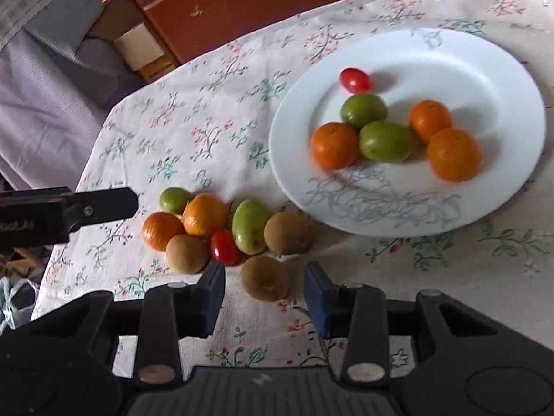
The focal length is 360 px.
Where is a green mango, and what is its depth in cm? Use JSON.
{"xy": [251, 217], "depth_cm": 22.4}
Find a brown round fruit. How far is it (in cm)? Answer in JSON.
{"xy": [264, 275], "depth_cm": 19.3}
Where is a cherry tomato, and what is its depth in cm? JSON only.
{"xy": [354, 79], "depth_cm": 25.6}
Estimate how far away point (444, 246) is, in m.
0.175
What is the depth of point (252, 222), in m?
0.221
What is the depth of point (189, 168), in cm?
32.2
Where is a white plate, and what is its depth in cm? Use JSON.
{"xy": [494, 101], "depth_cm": 20.5}
